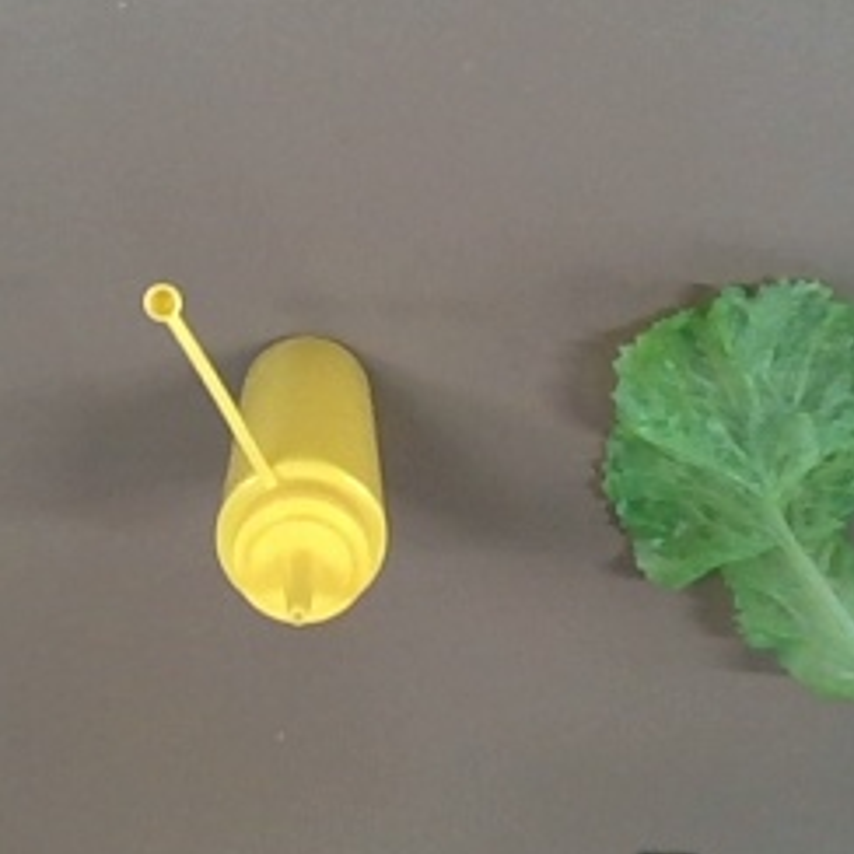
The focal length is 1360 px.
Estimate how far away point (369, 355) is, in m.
0.506
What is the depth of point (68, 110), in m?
0.481
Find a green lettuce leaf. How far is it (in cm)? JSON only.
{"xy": [761, 400], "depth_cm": 48.8}
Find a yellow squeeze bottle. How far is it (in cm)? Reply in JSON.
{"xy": [302, 498], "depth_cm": 36.8}
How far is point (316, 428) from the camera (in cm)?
40.8
